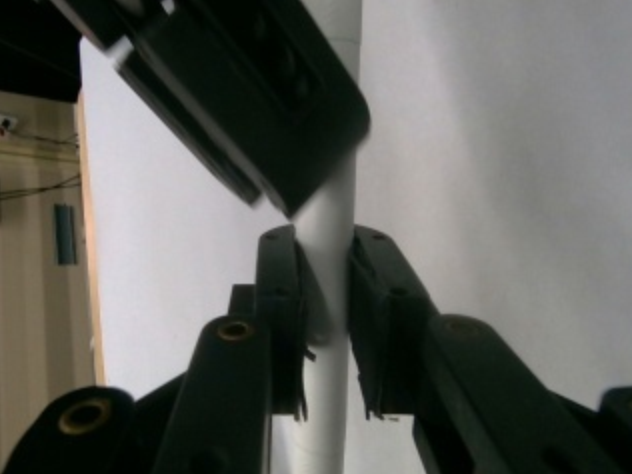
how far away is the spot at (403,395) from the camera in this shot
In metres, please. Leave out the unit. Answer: 0.081
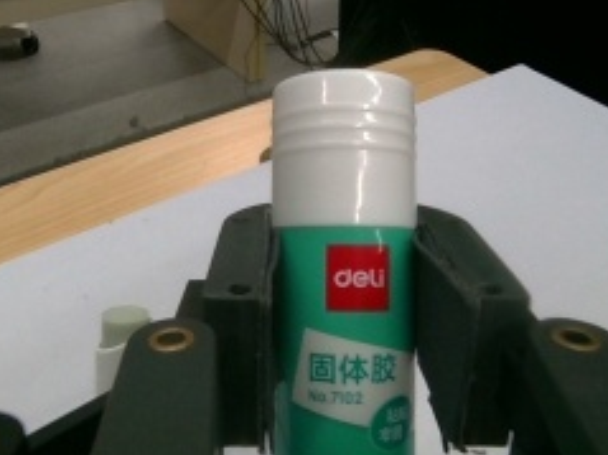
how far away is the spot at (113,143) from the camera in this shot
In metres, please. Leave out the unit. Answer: 1.467
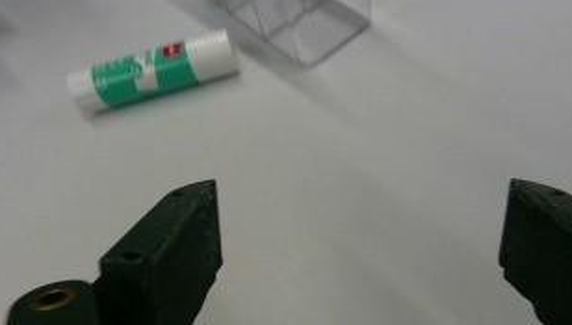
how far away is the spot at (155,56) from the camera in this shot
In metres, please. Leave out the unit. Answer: 0.241
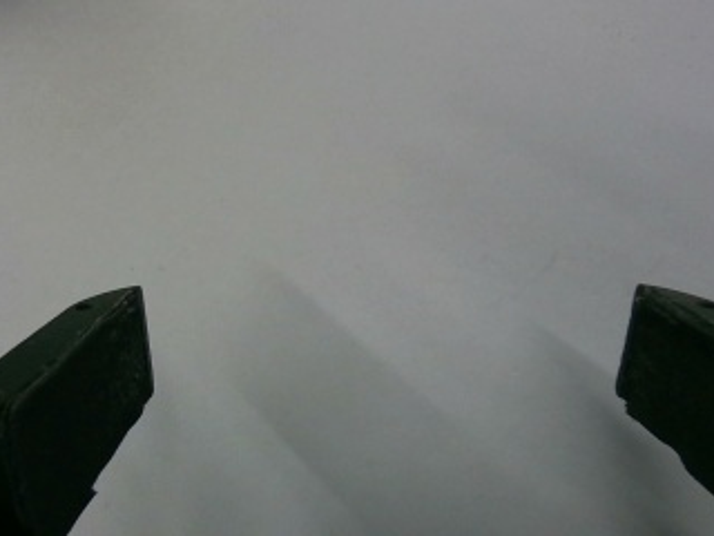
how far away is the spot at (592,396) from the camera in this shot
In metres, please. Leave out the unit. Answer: 0.110
